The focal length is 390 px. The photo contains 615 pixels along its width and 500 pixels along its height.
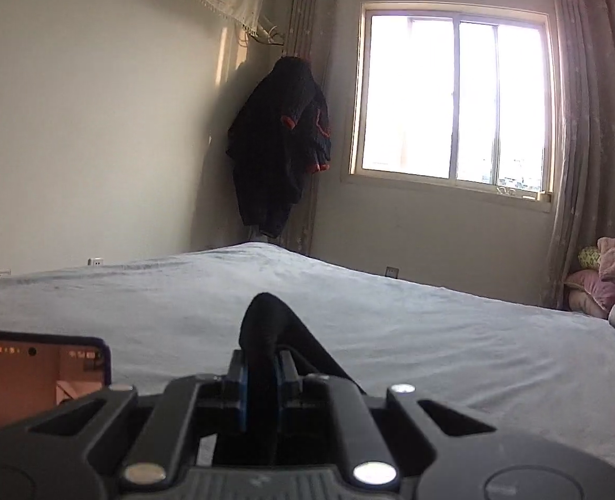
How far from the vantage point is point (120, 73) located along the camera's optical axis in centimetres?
159.4

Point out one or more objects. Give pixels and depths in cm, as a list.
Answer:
- phone (32, 380): 13.5 cm

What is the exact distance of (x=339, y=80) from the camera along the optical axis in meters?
2.604

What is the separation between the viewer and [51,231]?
1419 mm

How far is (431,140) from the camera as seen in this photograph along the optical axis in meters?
2.505

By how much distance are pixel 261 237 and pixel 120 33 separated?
1.473 metres

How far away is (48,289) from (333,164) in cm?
220.0

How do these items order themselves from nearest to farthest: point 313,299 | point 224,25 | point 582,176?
point 313,299 < point 582,176 < point 224,25

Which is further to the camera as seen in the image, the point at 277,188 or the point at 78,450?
the point at 277,188

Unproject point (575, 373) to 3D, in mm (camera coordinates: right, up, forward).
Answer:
(574, -247, 658)

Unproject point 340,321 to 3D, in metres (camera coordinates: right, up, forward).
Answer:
(0.073, -0.156, 0.855)

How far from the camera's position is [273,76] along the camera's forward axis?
2.456m

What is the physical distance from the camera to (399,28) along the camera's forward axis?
8.192 feet

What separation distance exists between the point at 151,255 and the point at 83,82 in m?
0.979

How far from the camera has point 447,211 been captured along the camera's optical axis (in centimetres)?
238.6

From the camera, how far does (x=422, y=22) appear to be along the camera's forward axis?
243.4 cm

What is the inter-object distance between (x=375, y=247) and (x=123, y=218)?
1.574 m

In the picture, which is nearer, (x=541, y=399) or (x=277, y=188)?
(x=541, y=399)
